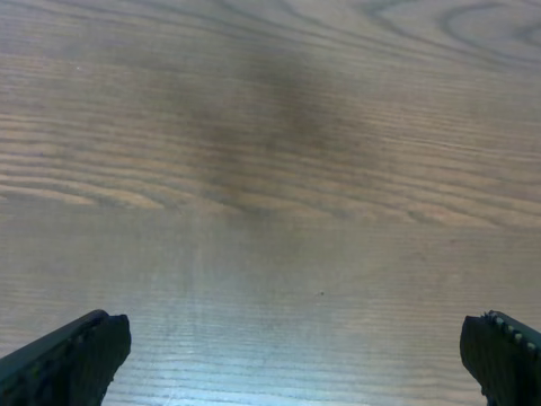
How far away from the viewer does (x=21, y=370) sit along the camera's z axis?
0.217 ft

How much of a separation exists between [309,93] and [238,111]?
0.08 meters

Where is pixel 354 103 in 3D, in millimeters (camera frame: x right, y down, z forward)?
(91, -107, 389)

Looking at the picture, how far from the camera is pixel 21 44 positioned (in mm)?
372

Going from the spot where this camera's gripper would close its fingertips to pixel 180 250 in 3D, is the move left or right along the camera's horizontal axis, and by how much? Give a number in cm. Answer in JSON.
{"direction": "left", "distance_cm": 8.7}

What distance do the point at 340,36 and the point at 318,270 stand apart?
0.26m

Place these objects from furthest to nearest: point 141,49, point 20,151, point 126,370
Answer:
point 141,49 → point 20,151 → point 126,370

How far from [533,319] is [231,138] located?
0.36 meters

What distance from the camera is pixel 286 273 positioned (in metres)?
0.34

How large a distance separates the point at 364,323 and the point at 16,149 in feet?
1.18

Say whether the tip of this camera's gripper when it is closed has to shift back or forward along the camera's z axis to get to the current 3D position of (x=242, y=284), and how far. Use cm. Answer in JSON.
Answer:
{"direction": "forward", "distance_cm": 24.5}

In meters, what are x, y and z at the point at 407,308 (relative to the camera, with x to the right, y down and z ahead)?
(0.134, 0.103, 0.346)

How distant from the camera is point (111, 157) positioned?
355mm

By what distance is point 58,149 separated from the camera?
352mm

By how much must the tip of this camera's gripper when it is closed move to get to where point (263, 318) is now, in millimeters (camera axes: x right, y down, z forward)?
(-13, 71, 240)

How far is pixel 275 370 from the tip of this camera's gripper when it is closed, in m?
0.26

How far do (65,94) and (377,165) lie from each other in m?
0.31

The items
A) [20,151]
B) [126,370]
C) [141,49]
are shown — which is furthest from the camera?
[141,49]

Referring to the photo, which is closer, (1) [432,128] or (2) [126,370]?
(2) [126,370]

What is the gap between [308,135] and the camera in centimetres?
37.6

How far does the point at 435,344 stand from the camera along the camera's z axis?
341mm

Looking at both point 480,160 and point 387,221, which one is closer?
point 387,221

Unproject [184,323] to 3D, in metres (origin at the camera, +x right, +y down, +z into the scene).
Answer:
(-0.075, 0.106, 0.329)

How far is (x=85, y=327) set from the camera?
0.08m

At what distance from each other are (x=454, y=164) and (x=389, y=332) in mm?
192

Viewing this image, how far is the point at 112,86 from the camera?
370 mm
